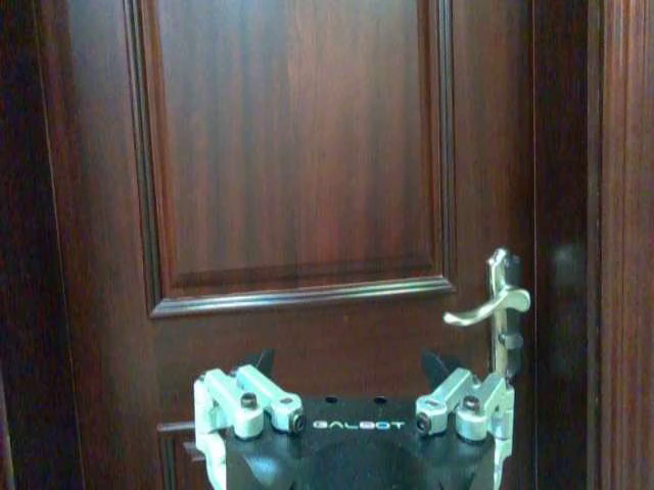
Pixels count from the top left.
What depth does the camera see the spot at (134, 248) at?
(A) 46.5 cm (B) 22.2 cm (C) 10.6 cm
A
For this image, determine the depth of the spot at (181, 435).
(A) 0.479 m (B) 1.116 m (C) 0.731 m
A
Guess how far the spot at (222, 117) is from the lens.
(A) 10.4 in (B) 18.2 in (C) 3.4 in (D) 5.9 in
B
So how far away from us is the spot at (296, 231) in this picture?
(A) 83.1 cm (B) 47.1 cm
B
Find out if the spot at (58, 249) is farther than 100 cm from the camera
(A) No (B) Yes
A
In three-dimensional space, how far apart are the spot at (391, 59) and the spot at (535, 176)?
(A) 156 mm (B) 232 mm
B
